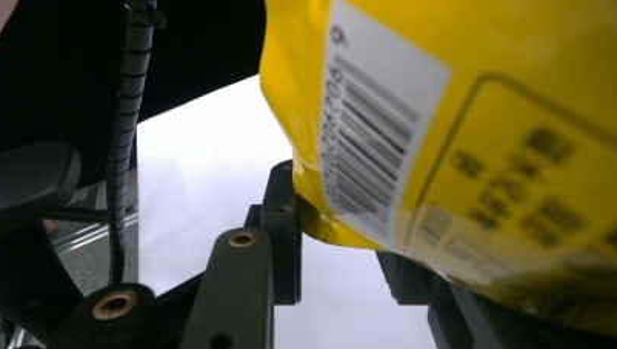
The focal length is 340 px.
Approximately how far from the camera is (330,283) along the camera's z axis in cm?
21.8

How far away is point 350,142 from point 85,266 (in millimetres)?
1343

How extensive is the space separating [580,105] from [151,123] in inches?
16.56

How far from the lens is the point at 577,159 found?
36 millimetres

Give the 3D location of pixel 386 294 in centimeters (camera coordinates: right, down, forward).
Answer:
(4.8, 7.3, 20.5)

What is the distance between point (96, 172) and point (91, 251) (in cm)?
28.0

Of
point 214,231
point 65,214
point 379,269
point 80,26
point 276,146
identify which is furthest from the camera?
point 65,214

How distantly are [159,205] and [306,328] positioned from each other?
7.08 inches

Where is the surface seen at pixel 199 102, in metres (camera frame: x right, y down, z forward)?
(-0.132, -0.088, 0.403)

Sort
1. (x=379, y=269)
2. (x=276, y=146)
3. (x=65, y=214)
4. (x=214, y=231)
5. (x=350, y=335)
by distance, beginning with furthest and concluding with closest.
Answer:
(x=65, y=214) > (x=276, y=146) > (x=214, y=231) > (x=379, y=269) > (x=350, y=335)

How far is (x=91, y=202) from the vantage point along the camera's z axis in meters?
1.280

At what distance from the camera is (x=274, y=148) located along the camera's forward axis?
0.318 meters

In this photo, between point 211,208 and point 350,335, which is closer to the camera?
point 350,335

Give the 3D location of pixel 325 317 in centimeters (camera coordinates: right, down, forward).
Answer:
(1.0, 8.7, 20.4)

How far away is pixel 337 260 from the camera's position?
8.96 inches

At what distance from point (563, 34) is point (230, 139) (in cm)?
32.9

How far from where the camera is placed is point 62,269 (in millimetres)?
328

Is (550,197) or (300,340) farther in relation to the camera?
(300,340)

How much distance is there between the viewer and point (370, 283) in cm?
21.2

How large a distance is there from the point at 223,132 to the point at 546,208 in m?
0.335

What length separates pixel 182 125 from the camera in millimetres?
379

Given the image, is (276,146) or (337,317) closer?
(337,317)

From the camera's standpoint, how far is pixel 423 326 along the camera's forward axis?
18.8cm
